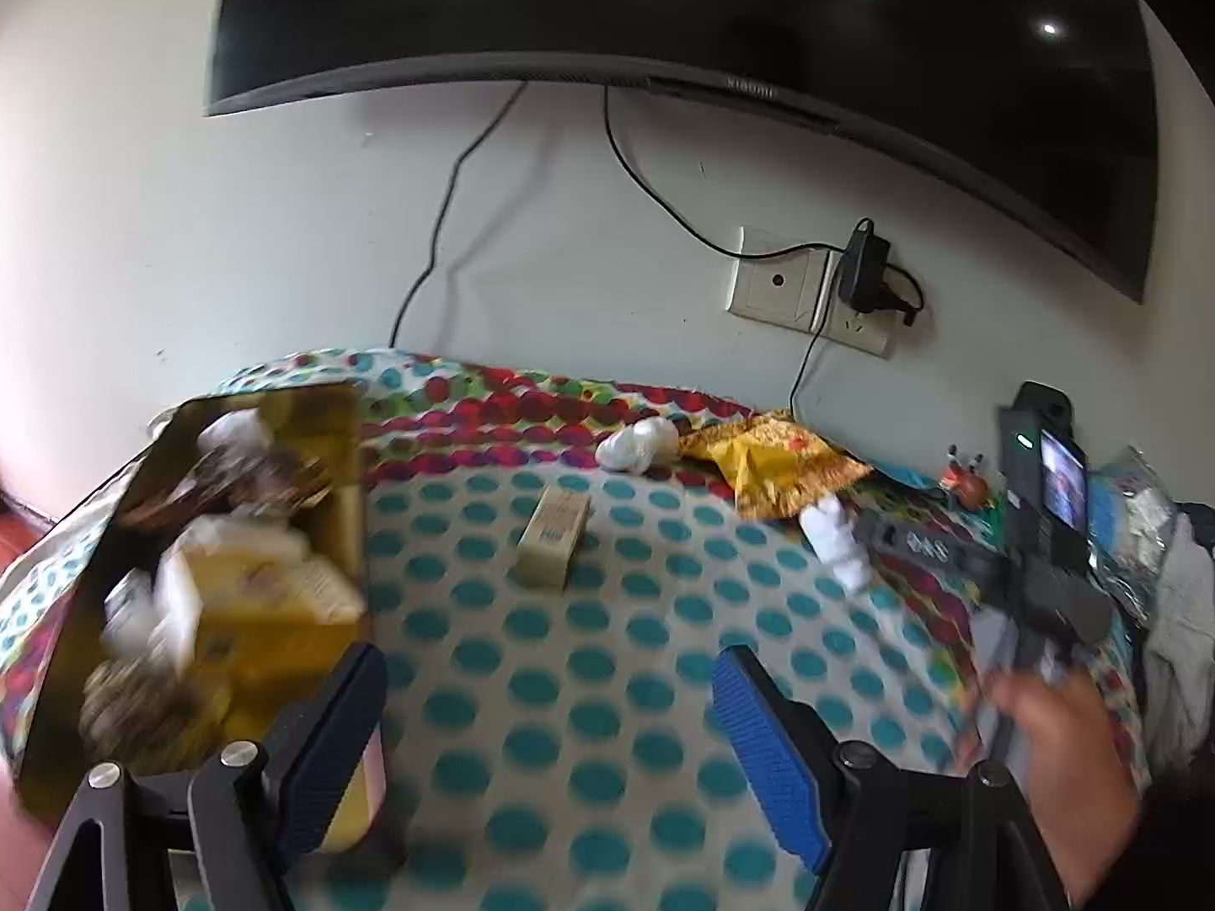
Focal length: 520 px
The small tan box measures 1.2 inches across.
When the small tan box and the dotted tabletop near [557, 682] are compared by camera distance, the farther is the small tan box.
